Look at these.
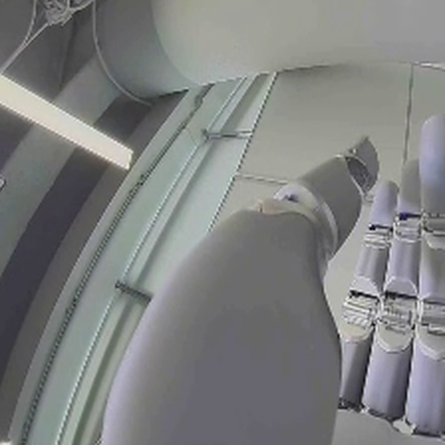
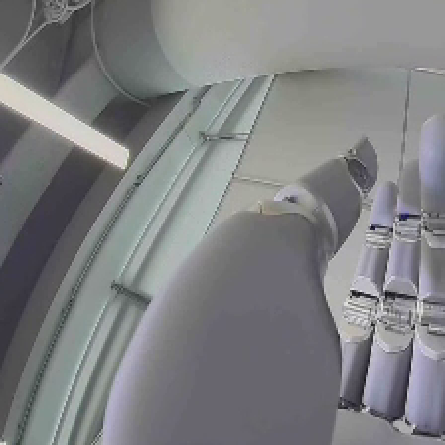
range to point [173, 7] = 130 cm
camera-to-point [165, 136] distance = 190 cm
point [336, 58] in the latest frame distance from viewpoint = 106 cm
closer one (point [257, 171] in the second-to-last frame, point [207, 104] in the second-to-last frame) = Point [257, 171] in the second-to-last frame
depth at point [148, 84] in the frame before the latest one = 185 cm
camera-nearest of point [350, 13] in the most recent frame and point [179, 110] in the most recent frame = Point [350, 13] in the most recent frame
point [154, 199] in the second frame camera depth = 199 cm
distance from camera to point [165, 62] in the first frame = 162 cm
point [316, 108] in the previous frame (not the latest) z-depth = 153 cm
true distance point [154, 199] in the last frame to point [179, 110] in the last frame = 53 cm
